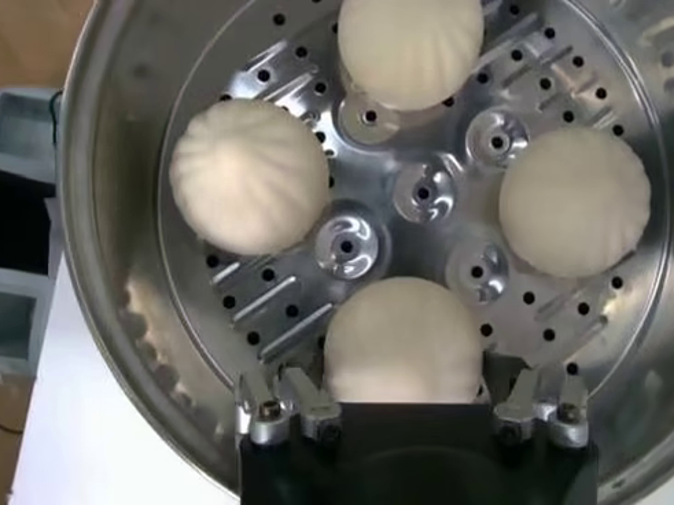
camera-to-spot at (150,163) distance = 23.5 cm
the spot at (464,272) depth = 23.8 cm
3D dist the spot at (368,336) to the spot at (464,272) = 6.3 cm
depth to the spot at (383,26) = 21.1 cm
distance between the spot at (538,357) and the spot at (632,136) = 13.3 cm
